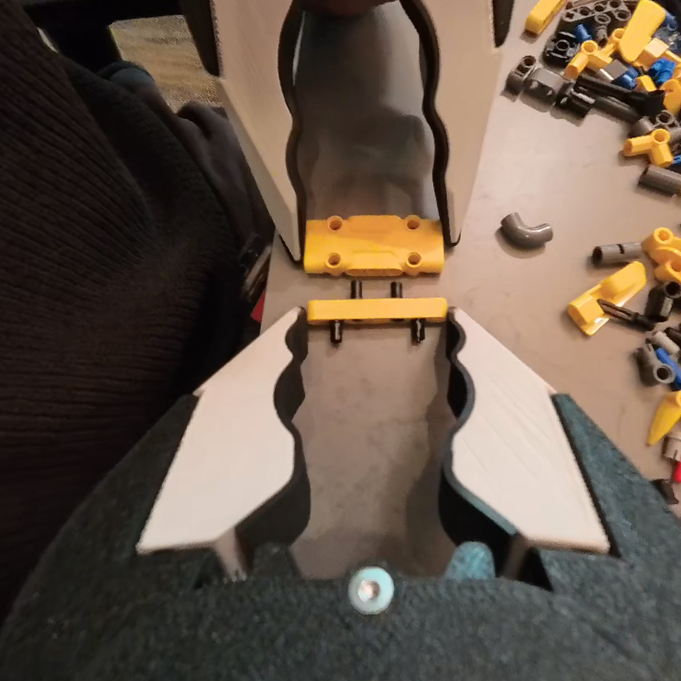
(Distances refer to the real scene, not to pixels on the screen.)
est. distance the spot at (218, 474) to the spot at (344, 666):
41 millimetres
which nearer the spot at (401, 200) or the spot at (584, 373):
The spot at (584, 373)
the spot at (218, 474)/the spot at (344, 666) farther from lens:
The spot at (218, 474)
